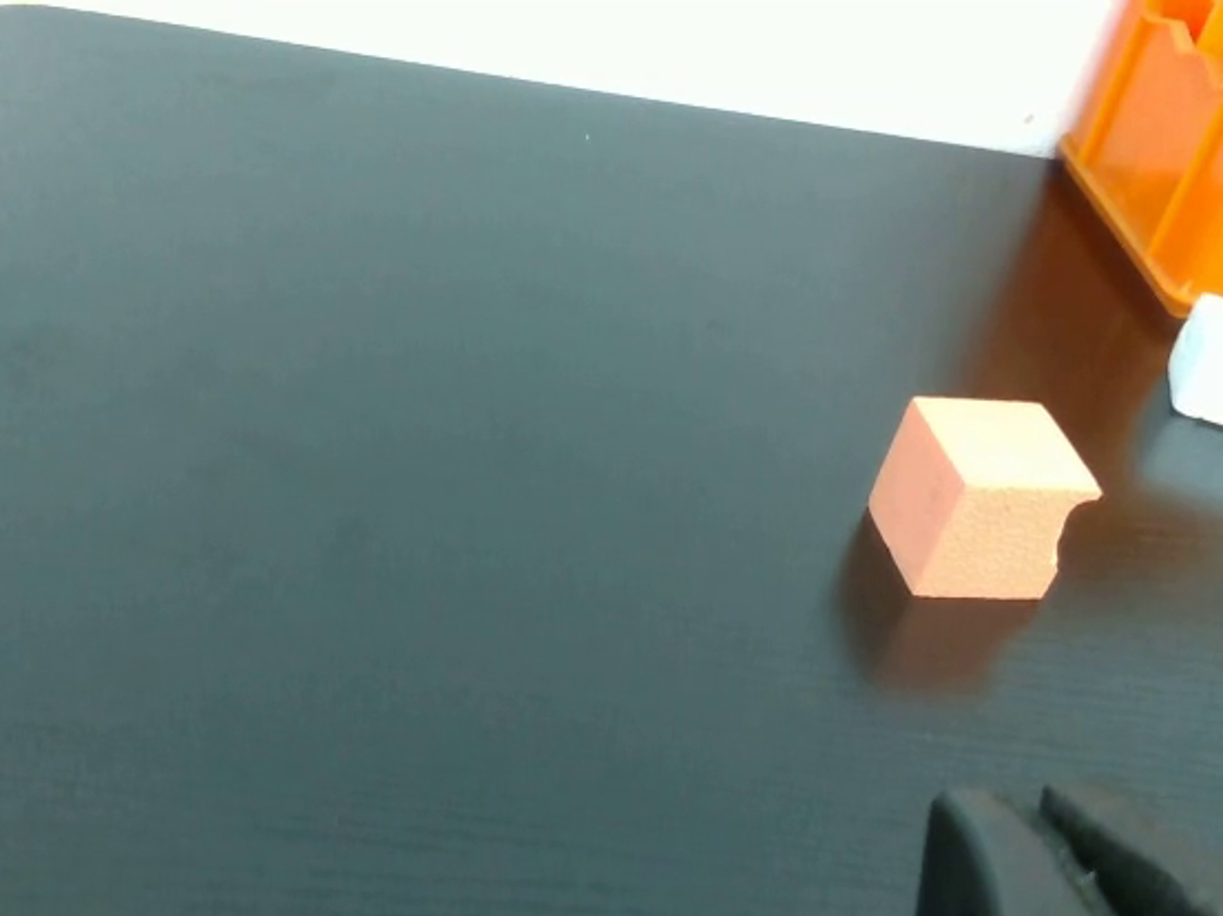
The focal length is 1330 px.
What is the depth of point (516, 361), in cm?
39.5
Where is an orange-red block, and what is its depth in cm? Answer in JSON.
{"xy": [980, 485], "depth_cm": 31.9}
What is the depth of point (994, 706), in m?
0.32
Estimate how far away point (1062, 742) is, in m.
0.31
